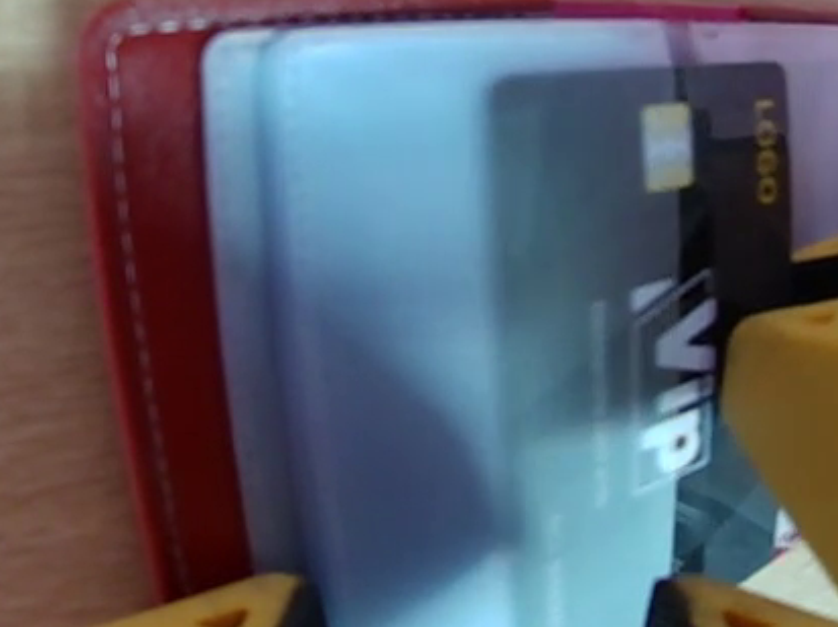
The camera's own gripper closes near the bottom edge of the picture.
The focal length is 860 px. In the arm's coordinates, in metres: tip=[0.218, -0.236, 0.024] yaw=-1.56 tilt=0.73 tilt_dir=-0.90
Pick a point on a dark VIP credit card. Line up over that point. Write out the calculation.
Dark VIP credit card: at (638, 183)
Going straight down, the gripper lands at: (449, 585)
Error right in the picture ≈ 0.028 m
Error up in the picture ≈ 0.049 m
Picture right, in the arm's axes = (cos(yaw), sin(yaw)) = (cos(-1.56), sin(-1.56)) = (0.011, -1.000)
Picture up, in the arm's axes = (-sin(yaw), cos(yaw)) = (1.000, 0.011)
Move = error right * picture right + error up * picture up = 0.028 * (0.011, -1.000) + 0.049 * (1.000, 0.011) = (0.049, -0.027) m
Goal = tip + move = (0.218, -0.236) + (0.049, -0.027) = (0.267, -0.263) m
Distance to move = sqrt(0.049^2 + (-0.027)^2) = 0.056 m
Lined up before the move (within 0.02 m)? 0.056 >= 0.02, so no
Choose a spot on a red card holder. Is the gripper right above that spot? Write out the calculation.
Red card holder: at (143, 45)
Going straight down, the gripper lands at: (449, 585)
Error right in the picture ≈ -0.033 m
Error up in the picture ≈ 0.063 m
Picture right, in the arm's axes = (cos(yaw), sin(yaw)) = (cos(-1.56), sin(-1.56)) = (0.011, -1.000)
Picture up, in the arm's axes = (-sin(yaw), cos(yaw)) = (1.000, 0.011)
Move = error right * picture right + error up * picture up = -0.033 * (0.011, -1.000) + 0.063 * (1.000, 0.011) = (0.063, 0.034) m
Goal = tip + move = (0.218, -0.236) + (0.063, 0.034) = (0.281, -0.202) m
Distance to move = sqrt(0.063^2 + 0.034^2) = 0.072 m
Lined up (within 0.02 m)? 0.072 >= 0.02, so no
